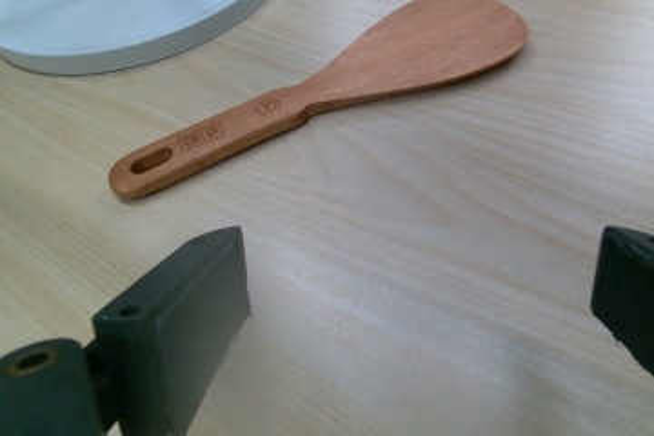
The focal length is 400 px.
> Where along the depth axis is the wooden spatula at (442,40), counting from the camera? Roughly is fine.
21 centimetres.
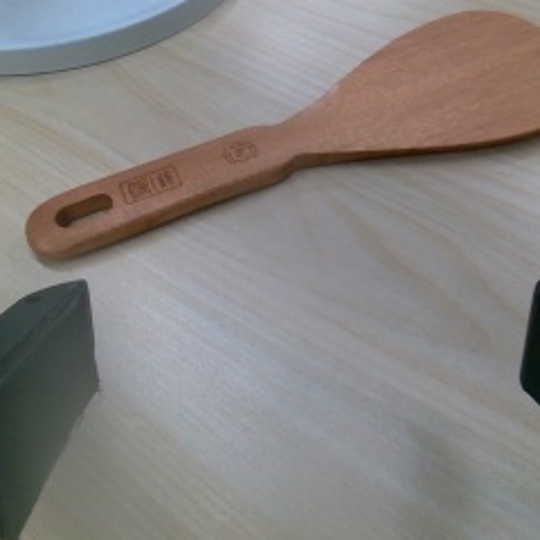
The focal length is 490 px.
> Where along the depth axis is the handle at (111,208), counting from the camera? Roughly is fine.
17 centimetres.
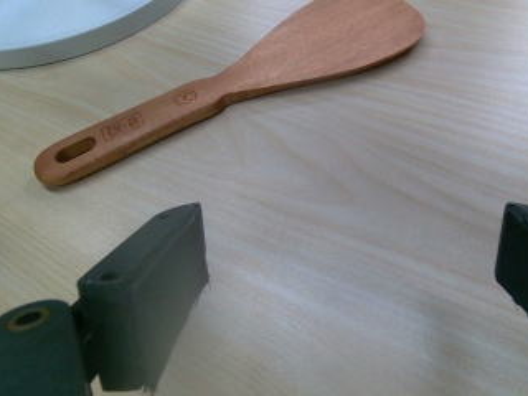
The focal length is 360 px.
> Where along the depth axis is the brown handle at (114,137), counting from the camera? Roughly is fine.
17 centimetres.
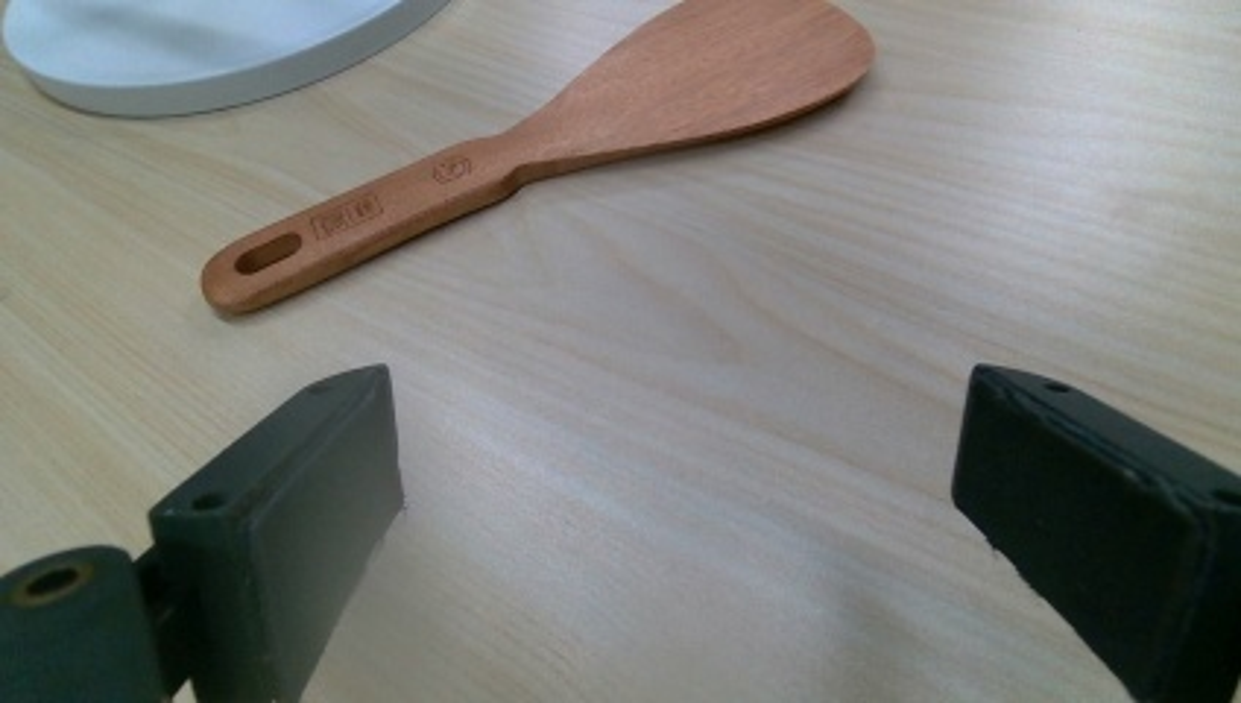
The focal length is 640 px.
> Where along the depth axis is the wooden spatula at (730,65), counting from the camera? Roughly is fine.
21 centimetres.
